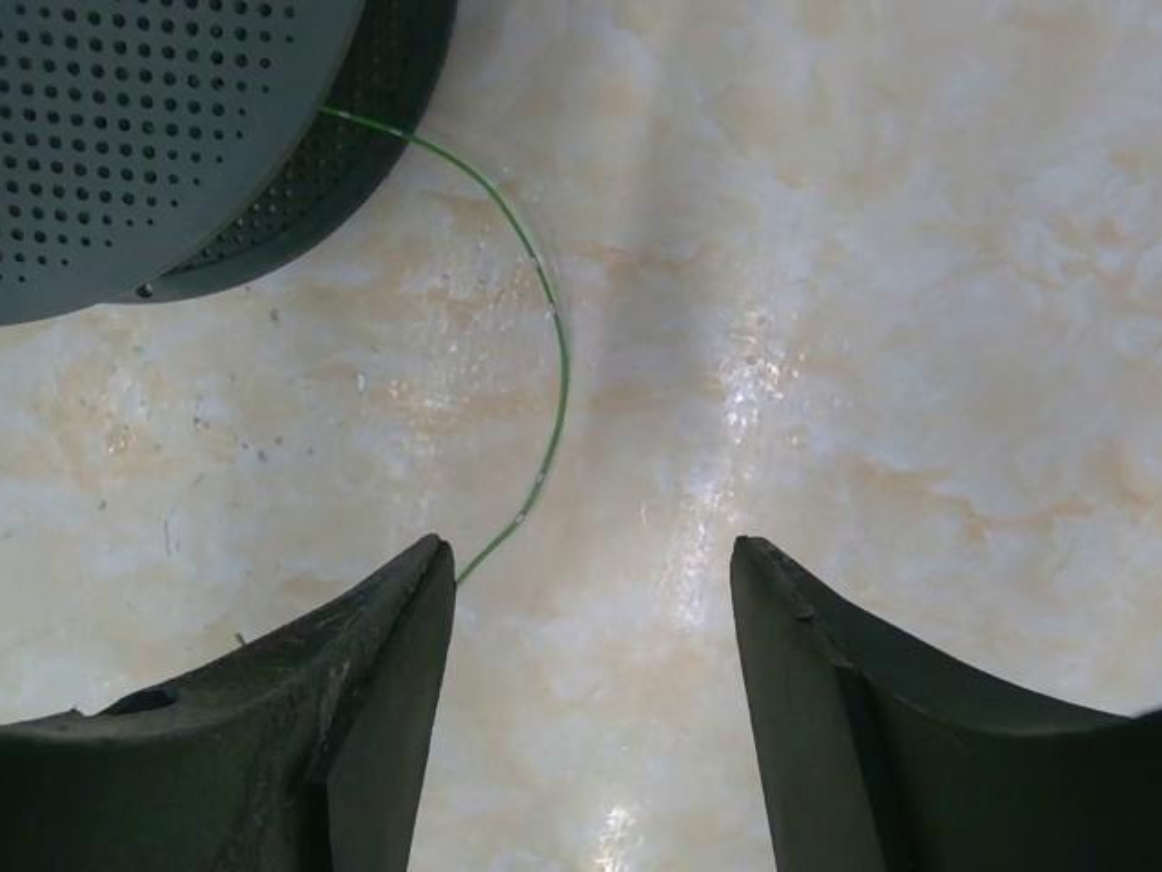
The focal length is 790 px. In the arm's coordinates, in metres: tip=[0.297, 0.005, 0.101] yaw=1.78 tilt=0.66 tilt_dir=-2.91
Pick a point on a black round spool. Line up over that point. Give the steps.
Black round spool: at (80, 131)
Going straight down, the gripper lands at: (605, 449)
Offset right in the image ≈ -0.102 m
Offset up in the image ≈ 0.078 m
Image right, in the arm's axes = (cos(yaw), sin(yaw)) = (cos(1.78), sin(1.78)) = (-0.208, 0.978)
Image up, in the arm's axes = (-sin(yaw), cos(yaw)) = (-0.978, -0.208)
Move = offset right · image right + offset up · image up = -0.102 · (-0.208, 0.978) + 0.078 · (-0.978, -0.208) = (-0.055, -0.116) m
New position = tip + move = (0.297, 0.005) + (-0.055, -0.116) = (0.242, -0.111) m
Length of the move = √((-0.055)² + (-0.116)²) = 0.128 m
Already lined up (within 0.02 m)? 0.128 ≥ 0.02, so no
